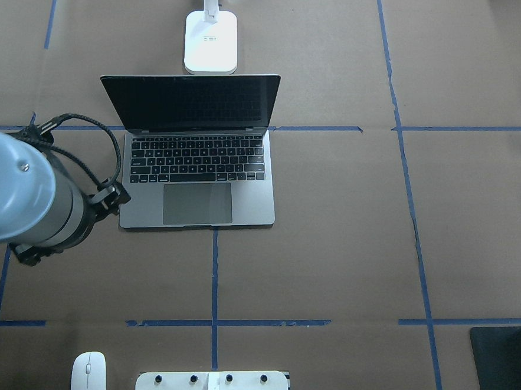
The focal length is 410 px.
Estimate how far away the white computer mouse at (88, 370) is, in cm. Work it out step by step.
Edges: (71, 370), (106, 370)
Physical size: about 5.9 cm
Apparent size = 106 - 71 = 35 px
Distance = focal length * physical size / apparent size = 410 * 5.9 / 35 = 69.1 cm
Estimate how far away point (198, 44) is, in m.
0.948
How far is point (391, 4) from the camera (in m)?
1.024
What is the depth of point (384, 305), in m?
0.768
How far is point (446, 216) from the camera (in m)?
0.828
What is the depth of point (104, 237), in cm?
81.5
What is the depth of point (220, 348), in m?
0.740
